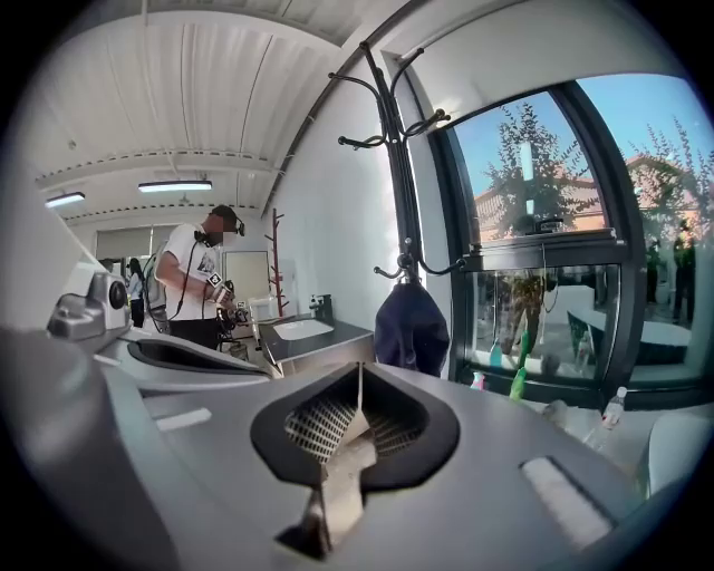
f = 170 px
Query: depth of the stand at 396,156
A) 4.6 cm
B) 16.9 cm
C) 8.8 cm
D) 32.2 cm
Result: D
Query: How far apart, point to point, are pixel 282,368 and the stand at 396,156?
A) 50.8 cm
B) 35.5 cm
C) 72.8 cm
Result: C
Query: what is distance of the bag at 409,326 to the camera
A) 21.6 cm
B) 11.4 cm
Result: A
Query: depth from camera for pixel 333,184
A) 53.3 cm
B) 104.4 cm
C) 13.9 cm
D) 27.3 cm
Result: B
Query: Say the depth of pixel 276,199.
A) 258.7 cm
B) 163.0 cm
Result: A
Query: Estimate the camera's range to pixel 282,368.
A) 26.8 cm
B) 54.1 cm
Result: B
Query: Estimate the distance between the camera and pixel 385,357.
A) 51.6 cm
B) 26.7 cm
Result: B
Query: Given pixel 254,173 and pixel 333,321, return the one closer to the camera.
A) pixel 333,321
B) pixel 254,173
Result: A
